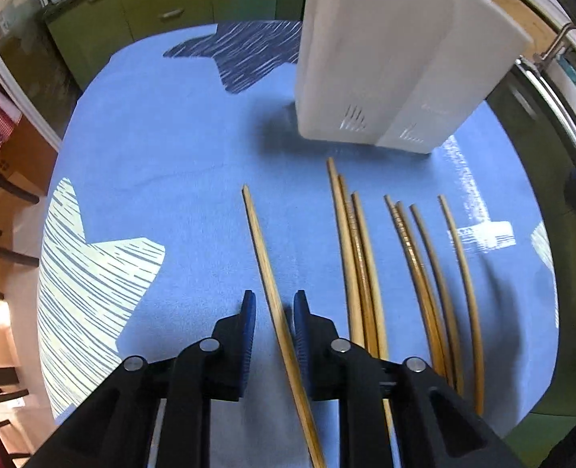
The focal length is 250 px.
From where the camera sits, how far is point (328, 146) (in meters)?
0.189

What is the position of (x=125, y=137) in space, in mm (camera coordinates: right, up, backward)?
(-144, 87, -174)

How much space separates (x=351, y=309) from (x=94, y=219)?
198mm

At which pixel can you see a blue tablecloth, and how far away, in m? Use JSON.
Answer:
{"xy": [179, 176], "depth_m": 0.166}

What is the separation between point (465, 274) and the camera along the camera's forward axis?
6.61 inches

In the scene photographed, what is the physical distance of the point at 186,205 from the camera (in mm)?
160

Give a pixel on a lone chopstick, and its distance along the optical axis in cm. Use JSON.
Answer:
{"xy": [265, 256], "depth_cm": 15.3}

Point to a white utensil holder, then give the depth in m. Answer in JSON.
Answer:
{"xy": [388, 55], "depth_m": 0.104}

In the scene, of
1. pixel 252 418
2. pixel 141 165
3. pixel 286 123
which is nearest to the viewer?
pixel 252 418

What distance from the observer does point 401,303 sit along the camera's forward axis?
15.5cm

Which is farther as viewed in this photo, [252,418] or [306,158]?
[306,158]

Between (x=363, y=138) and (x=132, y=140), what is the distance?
0.196 metres

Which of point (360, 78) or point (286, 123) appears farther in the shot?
point (286, 123)

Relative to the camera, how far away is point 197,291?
0.468 ft

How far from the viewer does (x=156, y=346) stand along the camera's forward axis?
12.8cm

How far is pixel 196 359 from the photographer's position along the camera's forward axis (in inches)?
2.79

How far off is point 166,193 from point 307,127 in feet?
0.373

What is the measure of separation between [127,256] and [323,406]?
0.164m

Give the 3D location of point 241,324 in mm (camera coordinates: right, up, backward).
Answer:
(-19, -37, -96)

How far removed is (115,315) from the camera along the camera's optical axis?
0.129 meters
